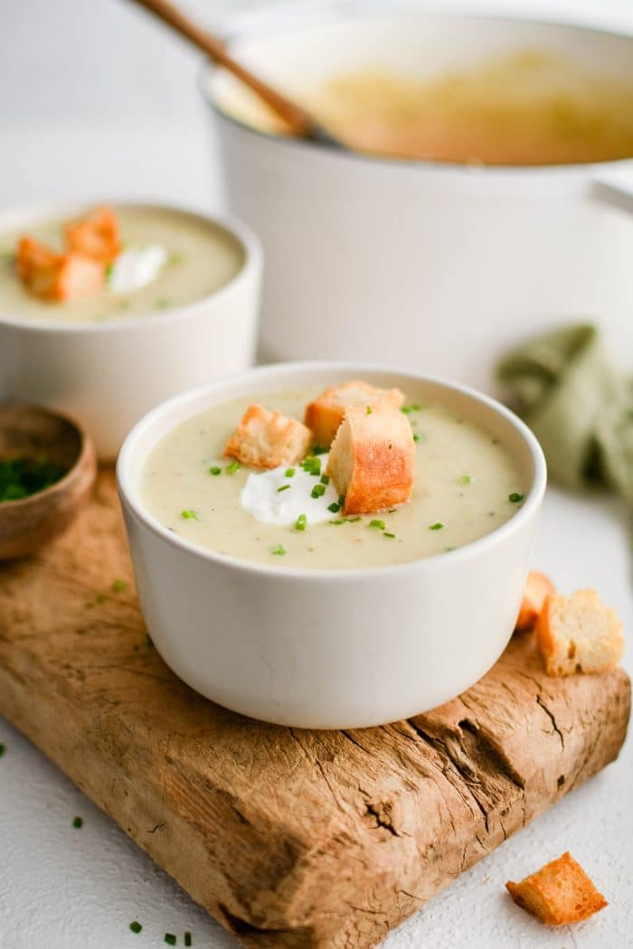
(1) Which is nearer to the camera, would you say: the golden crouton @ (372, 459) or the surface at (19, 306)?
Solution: the golden crouton @ (372, 459)
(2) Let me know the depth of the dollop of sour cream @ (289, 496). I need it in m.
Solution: 0.523 meters
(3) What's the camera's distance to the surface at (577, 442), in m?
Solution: 0.685 meters
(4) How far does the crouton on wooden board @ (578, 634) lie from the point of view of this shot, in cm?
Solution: 54.7 centimeters
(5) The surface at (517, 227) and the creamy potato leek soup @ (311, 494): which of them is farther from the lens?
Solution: the surface at (517, 227)
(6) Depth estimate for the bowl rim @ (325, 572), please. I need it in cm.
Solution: 47.9 centimeters
